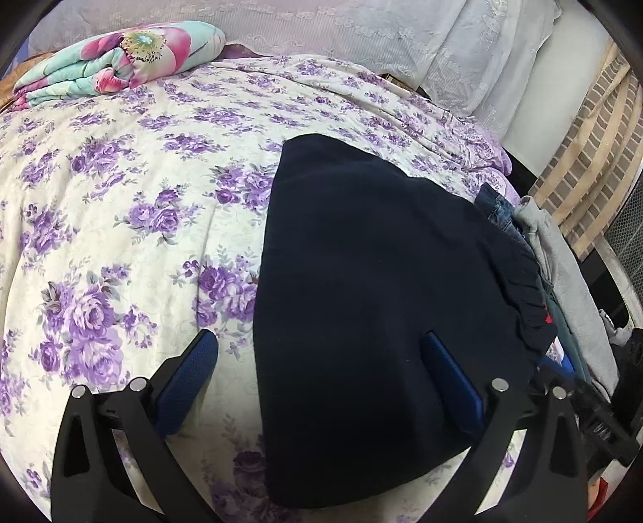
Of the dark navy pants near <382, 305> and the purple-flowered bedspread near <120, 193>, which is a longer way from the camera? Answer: the purple-flowered bedspread
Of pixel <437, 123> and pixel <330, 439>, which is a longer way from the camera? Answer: pixel <437, 123>
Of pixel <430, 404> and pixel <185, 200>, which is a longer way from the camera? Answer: pixel <185, 200>
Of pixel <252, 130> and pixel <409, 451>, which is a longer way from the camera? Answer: pixel <252, 130>
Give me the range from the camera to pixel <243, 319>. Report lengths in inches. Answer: about 4.7 in
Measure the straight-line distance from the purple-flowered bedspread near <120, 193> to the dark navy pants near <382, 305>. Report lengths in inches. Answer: about 7.4 in
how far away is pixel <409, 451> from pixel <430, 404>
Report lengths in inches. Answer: about 0.9 in
